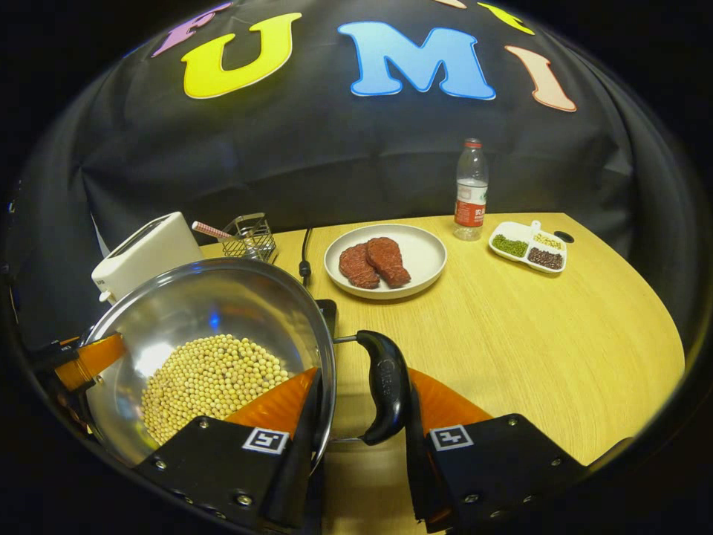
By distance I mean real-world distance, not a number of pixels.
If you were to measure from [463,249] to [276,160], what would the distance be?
0.45 meters

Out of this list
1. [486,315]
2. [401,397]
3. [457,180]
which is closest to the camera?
[401,397]

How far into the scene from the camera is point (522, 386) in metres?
0.18

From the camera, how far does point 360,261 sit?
38.8cm

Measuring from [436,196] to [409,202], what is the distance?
0.07 metres

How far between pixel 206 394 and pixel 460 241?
490 millimetres

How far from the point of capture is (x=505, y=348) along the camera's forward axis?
9.16 inches

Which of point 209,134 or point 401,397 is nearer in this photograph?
point 401,397

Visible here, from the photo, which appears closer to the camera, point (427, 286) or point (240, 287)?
point (240, 287)

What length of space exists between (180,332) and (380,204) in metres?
0.49

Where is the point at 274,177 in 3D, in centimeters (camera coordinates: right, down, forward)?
(-19.0, -23.7, 49.5)

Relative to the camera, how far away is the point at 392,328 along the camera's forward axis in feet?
0.98

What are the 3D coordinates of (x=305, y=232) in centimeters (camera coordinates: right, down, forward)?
(-11.8, -9.2, 54.2)

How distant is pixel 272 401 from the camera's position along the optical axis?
0.298 ft

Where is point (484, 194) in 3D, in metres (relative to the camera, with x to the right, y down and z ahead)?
(0.241, -0.157, 0.383)

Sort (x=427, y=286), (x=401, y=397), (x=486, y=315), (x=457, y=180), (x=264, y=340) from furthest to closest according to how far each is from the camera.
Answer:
(x=457, y=180) → (x=427, y=286) → (x=486, y=315) → (x=264, y=340) → (x=401, y=397)

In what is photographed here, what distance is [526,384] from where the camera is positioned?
0.18 metres

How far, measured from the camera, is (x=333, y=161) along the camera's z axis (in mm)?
481

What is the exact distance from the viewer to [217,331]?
209 millimetres

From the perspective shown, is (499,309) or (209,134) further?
(209,134)

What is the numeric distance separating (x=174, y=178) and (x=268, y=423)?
675 mm

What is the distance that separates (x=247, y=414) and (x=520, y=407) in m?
0.26

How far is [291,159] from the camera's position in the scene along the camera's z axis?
471mm
